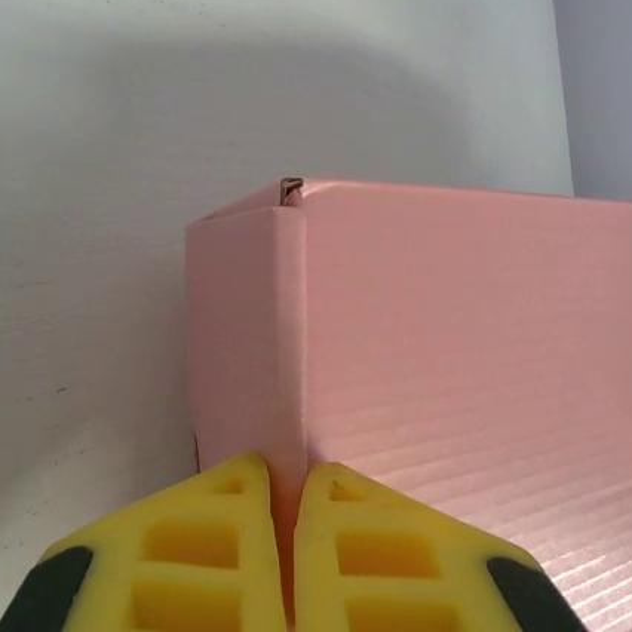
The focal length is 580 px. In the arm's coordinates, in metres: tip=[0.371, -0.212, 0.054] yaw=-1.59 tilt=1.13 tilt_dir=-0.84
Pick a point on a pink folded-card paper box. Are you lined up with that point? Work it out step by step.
Pink folded-card paper box: pixel (466, 346)
Where the gripper would land if lowered straight down: (134, 473)
Gap right in the image ≈ 0.030 m
Gap up in the image ≈ 0.025 m
Image right, in the arm's axes = (cos(yaw), sin(yaw)) = (cos(-1.59), sin(-1.59)) = (-0.019, -1.000)
Image up, in the arm's axes = (-sin(yaw), cos(yaw)) = (1.000, -0.019)
Move = gap right × image right + gap up × image up = 0.030 × (-0.019, -1.000) + 0.025 × (1.000, -0.019) = (0.024, -0.030) m
New position = tip + move = (0.371, -0.212) + (0.024, -0.030) = (0.395, -0.242) m
Distance to move = √(0.024² + (-0.030)²) = 0.038 m
Lined up (within 0.02 m)? 0.038 ≥ 0.02, so no
